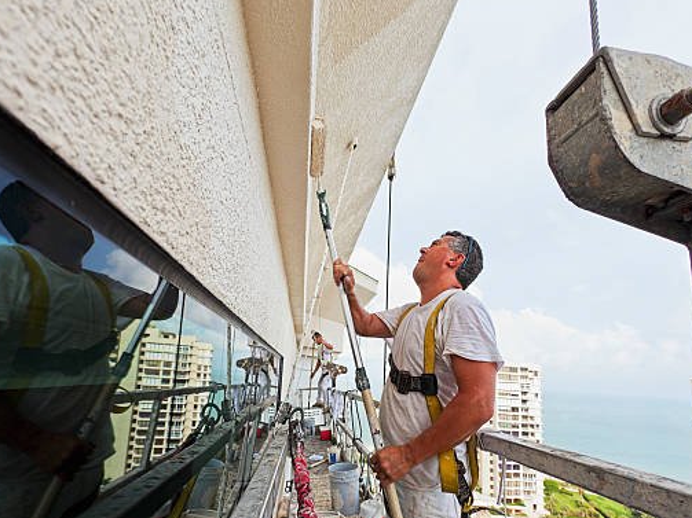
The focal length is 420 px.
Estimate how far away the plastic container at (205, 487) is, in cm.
95.5
